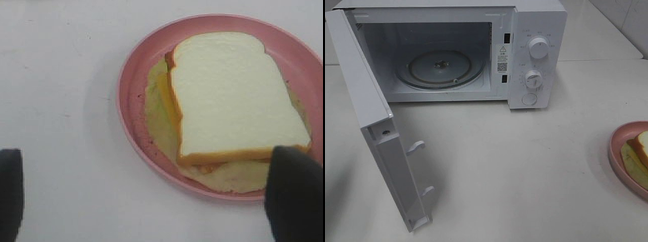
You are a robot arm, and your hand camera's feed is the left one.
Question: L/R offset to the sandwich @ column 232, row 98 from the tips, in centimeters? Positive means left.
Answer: -8.1

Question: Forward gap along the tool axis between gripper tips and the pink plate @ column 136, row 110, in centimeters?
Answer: 26.8

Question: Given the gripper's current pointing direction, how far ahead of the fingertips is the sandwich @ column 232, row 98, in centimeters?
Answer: 22.6

